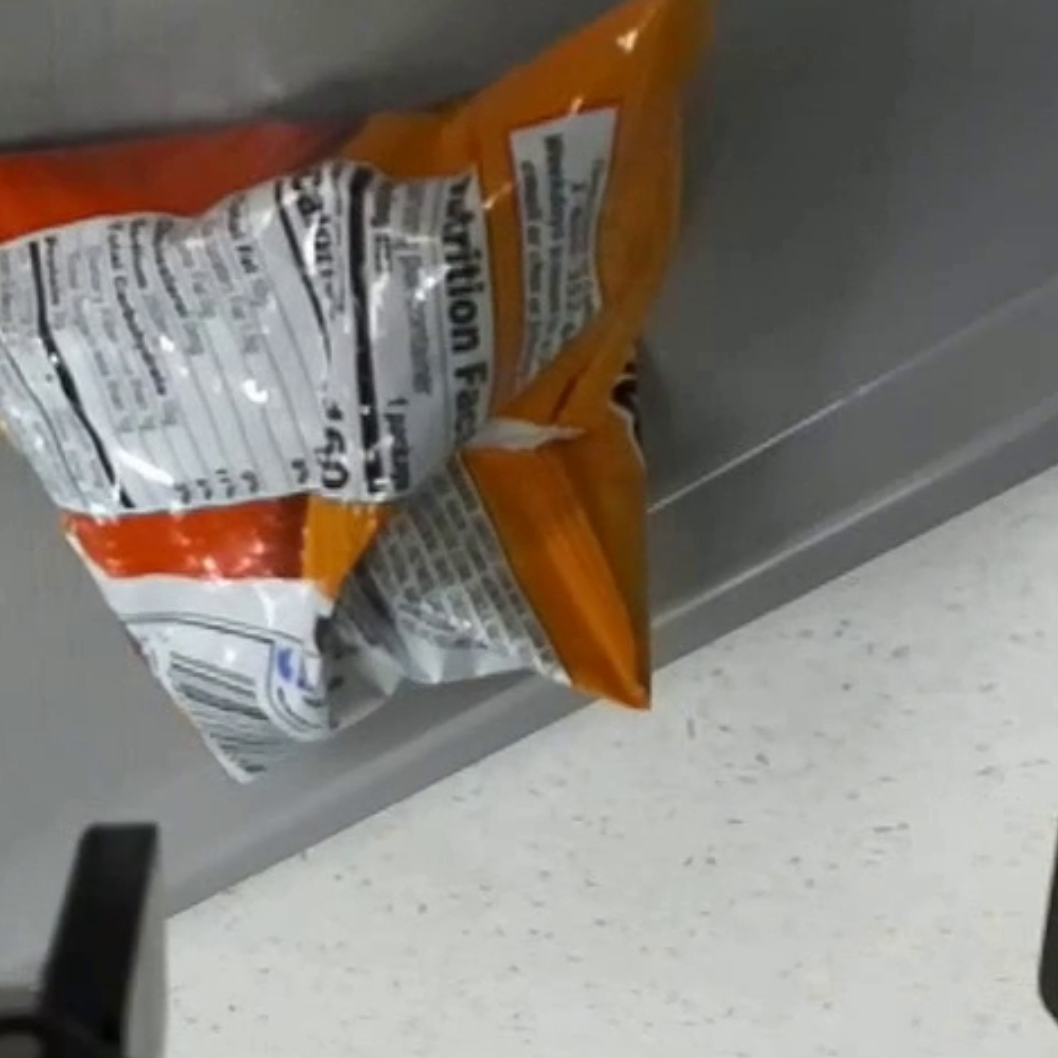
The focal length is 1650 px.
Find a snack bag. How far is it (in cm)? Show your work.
Pixel: (287, 321)
Edge pixels: (287, 125), (421, 680)
Size in the image = √((421 - 287)² + (680 - 125)²) = 571 px
Actual size ≈ 8.0 cm
Distance from the camera = focal length × actual size / size in the image = 1650 × 8.0 / 571 = 23.1 cm
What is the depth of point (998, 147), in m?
0.233
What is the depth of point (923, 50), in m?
0.223
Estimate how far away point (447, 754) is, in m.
0.309
